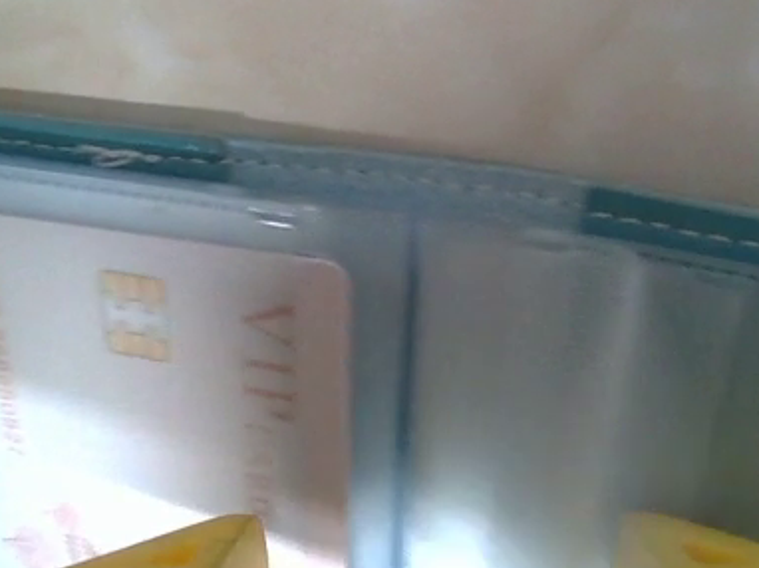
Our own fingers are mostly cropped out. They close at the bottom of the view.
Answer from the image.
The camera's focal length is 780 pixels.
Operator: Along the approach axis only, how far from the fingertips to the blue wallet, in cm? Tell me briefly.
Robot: About 0.9 cm, forward only.
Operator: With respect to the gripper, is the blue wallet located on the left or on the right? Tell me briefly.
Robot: Easy: right.
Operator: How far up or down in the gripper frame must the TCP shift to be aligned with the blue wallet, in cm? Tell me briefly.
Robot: 2.2 cm up in the wrist view.
